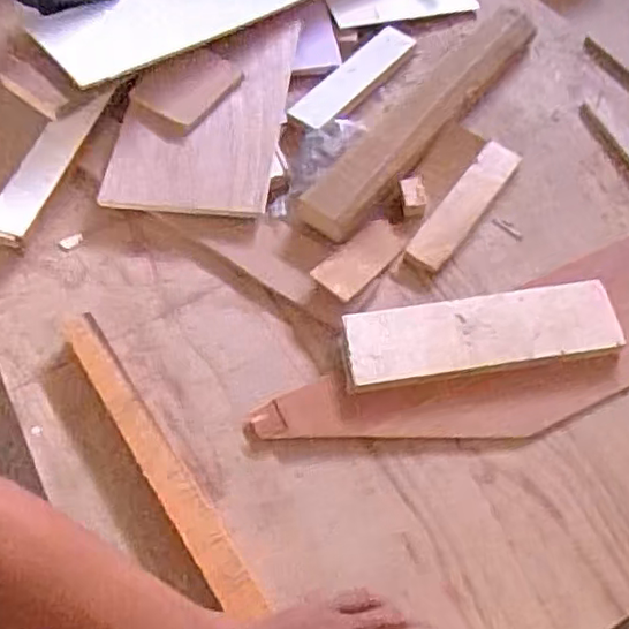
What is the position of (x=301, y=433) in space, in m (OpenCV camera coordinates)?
(-0.012, 0.103, 0.640)

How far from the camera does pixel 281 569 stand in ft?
1.959

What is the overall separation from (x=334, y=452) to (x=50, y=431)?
0.251 meters

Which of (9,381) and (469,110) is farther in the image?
(469,110)

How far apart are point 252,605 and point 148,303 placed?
296mm

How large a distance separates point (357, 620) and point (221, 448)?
0.191 m

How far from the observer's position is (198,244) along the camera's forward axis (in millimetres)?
728

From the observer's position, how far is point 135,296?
0.714 metres

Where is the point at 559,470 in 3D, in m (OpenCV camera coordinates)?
(0.207, 0.131, 0.618)

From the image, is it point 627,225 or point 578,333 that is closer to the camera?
point 578,333

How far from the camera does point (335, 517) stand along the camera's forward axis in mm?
612

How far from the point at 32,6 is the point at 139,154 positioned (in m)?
0.242

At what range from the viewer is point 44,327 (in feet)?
2.302

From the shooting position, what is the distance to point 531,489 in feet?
2.005

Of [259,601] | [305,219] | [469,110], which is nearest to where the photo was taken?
[259,601]

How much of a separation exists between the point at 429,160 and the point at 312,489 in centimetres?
35.7

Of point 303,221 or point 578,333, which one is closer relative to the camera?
point 578,333

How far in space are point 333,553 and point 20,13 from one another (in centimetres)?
70.2

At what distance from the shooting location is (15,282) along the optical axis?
2.415ft

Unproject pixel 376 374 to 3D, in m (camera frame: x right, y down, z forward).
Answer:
(0.054, 0.052, 0.638)

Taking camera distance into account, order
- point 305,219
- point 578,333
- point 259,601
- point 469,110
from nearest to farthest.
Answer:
point 259,601
point 578,333
point 305,219
point 469,110

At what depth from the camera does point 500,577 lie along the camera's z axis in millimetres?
583

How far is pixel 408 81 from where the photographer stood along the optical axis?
824mm
